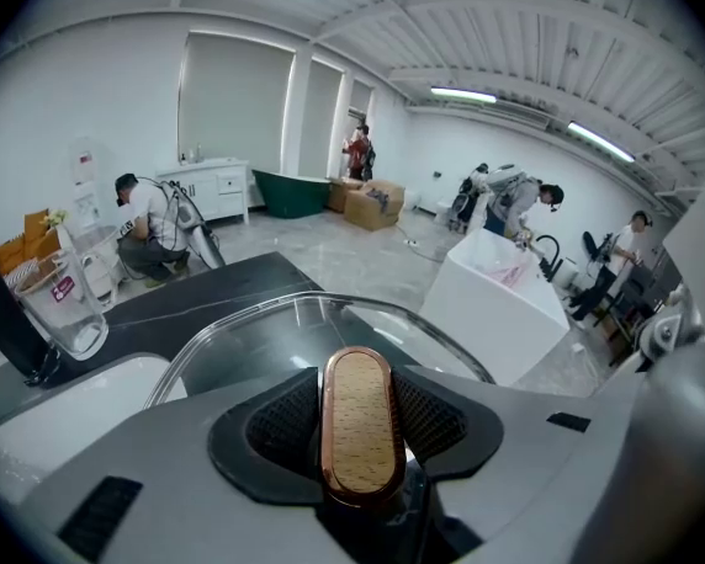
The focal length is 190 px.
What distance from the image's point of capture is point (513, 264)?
1077mm

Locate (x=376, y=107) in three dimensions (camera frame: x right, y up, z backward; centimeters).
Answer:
(47.9, 352.2, -292.0)

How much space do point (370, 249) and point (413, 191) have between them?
10.289 ft

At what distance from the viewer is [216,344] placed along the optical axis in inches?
5.78

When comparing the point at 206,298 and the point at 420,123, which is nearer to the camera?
the point at 206,298

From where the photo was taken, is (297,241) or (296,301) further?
(297,241)

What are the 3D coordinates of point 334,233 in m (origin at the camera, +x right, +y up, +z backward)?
(-0.228, 0.620, -2.325)

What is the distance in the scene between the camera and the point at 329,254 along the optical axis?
1.87 metres

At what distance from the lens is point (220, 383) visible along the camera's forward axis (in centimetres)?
12.5

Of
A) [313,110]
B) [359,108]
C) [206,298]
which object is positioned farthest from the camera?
[359,108]

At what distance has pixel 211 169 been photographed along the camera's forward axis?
1529mm

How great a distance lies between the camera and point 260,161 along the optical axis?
2357 mm

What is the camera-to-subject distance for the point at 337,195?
9.427ft

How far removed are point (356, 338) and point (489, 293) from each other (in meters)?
0.94

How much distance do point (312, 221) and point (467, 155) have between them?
12.126 ft

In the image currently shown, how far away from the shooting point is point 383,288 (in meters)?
1.56

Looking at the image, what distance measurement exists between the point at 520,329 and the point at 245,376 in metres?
1.14

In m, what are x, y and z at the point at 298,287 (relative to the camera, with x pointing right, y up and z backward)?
(-0.070, -0.007, -0.239)

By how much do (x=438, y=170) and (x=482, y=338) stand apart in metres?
4.35

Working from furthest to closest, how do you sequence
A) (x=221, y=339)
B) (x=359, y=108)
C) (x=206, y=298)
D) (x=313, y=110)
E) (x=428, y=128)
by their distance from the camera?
(x=428, y=128)
(x=359, y=108)
(x=313, y=110)
(x=206, y=298)
(x=221, y=339)

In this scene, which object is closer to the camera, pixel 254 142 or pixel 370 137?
pixel 254 142

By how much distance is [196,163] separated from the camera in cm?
156.0

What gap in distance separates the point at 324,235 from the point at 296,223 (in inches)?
20.48
